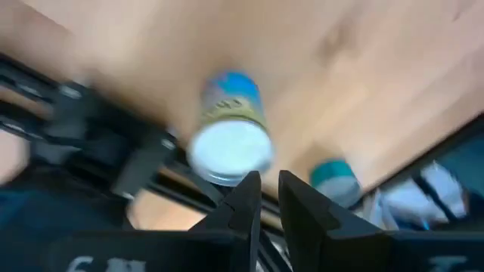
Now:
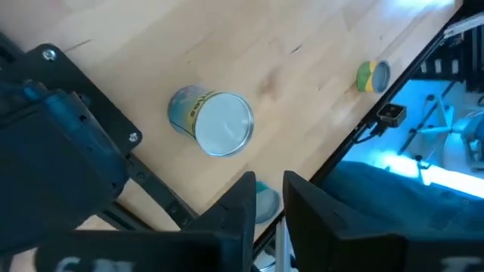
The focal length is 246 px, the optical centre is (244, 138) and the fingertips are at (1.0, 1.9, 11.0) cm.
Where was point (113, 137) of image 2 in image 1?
[148, 145]
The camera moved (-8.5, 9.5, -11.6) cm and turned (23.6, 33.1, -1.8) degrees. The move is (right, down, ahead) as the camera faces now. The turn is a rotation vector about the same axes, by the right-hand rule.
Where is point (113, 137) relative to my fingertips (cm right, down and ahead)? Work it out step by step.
Same point in image 1: (148, 145)
Lens distortion: small
Without the rotation = (148, 145) rotated by (-23.6, -33.1, 1.8) degrees = (-146, 292)
Shift in x = -146 - 113 = -259 px
Pixels from centre = -146 - 244 = -390 px
Depth = (focal length * move right - pixels from centre * move ahead) / shift = (246 * (-8.5) - (-390) * (-11.6)) / (-259) = (-2091 - 4524) / (-259) = -6615 / (-259) = 25.5 cm
Right of the camera ≈ -13.7 cm
Down from the camera ≈ -0.2 cm
From the fingertips = (right, down, depth) - fingertips = (-13.7, -0.2, 25.5) - (1.0, 1.9, 11.0) = (-14.7, -2.1, 14.5) cm
Between the fingers? no
